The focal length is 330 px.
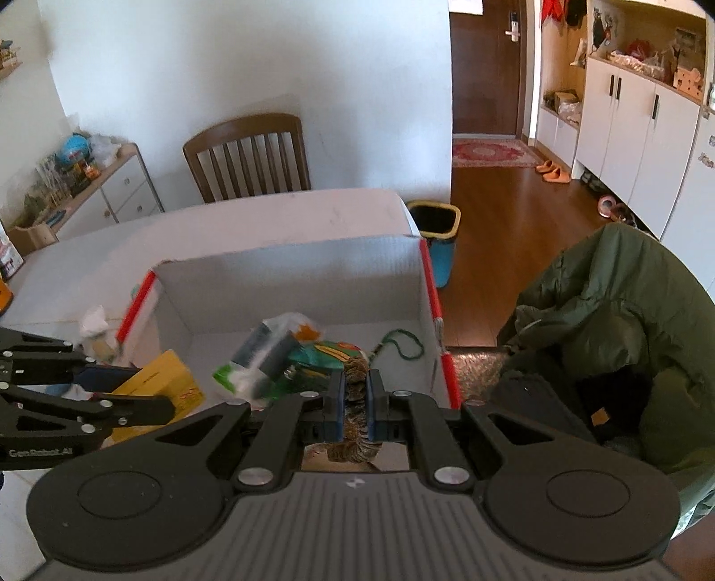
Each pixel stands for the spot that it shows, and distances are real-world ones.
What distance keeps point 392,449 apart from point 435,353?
0.347 feet

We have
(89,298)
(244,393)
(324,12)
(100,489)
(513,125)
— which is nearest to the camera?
(100,489)

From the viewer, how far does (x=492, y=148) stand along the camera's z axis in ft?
7.796

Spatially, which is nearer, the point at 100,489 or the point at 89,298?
the point at 100,489

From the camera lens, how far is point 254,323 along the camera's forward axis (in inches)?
14.19

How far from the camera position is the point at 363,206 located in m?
0.529

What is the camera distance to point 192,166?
1.056 metres

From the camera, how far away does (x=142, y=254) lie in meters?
0.526

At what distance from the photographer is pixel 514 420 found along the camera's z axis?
79 mm

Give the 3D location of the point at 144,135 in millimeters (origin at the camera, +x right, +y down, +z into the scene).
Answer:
(-876, -679, 1070)

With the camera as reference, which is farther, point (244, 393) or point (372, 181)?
point (372, 181)

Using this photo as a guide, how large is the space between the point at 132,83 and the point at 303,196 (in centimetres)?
108.0

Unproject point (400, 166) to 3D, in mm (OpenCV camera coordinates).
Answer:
(181, -521, 1247)

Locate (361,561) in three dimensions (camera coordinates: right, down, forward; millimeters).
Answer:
(1, 35, 35)

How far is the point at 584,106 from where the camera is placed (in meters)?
1.553

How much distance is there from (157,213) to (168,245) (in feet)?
3.201

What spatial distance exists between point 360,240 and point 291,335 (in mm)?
107

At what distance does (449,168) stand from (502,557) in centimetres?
138.7

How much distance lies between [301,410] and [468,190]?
2143mm

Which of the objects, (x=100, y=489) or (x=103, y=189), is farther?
(x=103, y=189)

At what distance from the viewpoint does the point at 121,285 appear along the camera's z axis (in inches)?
18.68

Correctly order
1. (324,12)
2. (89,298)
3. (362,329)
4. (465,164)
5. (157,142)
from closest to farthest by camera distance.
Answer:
(362,329)
(89,298)
(324,12)
(157,142)
(465,164)

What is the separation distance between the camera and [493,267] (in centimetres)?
147.8
